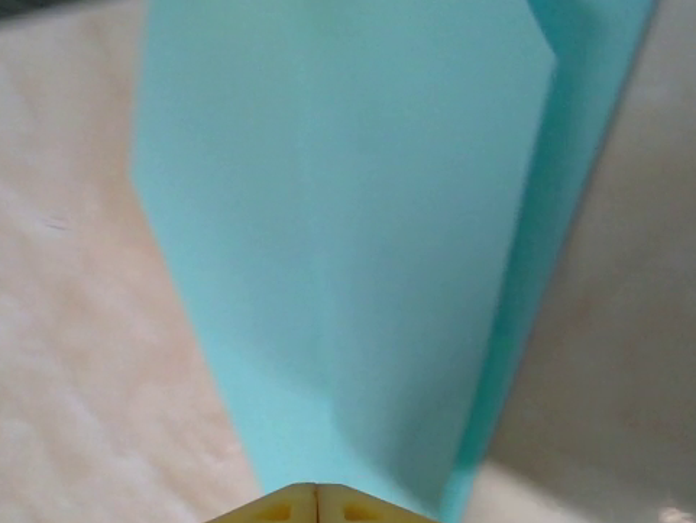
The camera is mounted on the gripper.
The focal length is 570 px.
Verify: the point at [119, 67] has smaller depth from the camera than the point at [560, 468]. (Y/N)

N

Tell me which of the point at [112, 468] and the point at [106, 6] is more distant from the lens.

The point at [112, 468]

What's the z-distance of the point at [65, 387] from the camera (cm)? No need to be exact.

16 cm

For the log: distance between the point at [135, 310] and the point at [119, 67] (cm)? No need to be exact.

6 cm

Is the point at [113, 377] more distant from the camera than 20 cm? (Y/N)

N

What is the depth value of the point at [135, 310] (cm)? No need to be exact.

14 cm

